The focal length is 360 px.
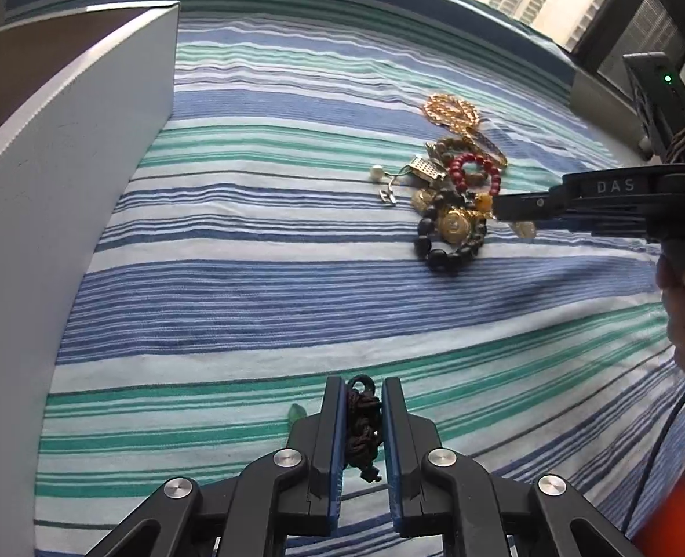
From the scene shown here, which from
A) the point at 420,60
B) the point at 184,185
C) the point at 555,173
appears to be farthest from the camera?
the point at 420,60

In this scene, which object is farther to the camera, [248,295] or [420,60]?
[420,60]

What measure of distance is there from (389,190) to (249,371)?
0.172 meters

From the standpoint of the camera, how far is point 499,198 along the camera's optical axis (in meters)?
0.214

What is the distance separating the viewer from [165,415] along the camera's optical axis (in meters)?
0.136

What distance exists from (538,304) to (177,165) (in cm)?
28.3

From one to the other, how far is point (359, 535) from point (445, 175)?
26.5 cm

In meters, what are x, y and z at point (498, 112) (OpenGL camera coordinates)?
(0.232, 0.254, -0.465)

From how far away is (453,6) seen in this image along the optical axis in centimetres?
51.7

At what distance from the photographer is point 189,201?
0.207 m

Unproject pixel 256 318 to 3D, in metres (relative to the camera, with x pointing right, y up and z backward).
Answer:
(-0.044, -0.020, -0.178)

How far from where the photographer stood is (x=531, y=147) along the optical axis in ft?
1.393

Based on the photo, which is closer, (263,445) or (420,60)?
(263,445)

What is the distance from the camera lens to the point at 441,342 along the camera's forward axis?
20.0cm

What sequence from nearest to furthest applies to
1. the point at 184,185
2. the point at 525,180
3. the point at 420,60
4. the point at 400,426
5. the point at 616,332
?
the point at 400,426, the point at 184,185, the point at 616,332, the point at 525,180, the point at 420,60

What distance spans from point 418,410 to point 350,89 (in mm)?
336

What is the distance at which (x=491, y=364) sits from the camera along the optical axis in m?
0.201

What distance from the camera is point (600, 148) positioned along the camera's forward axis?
0.613 metres

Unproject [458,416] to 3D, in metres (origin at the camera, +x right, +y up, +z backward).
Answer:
(0.062, -0.074, -0.175)

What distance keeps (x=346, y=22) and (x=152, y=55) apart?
0.457 meters

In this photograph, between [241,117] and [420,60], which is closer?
[241,117]

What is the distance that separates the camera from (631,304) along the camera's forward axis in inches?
11.65

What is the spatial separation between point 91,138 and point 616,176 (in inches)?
9.91
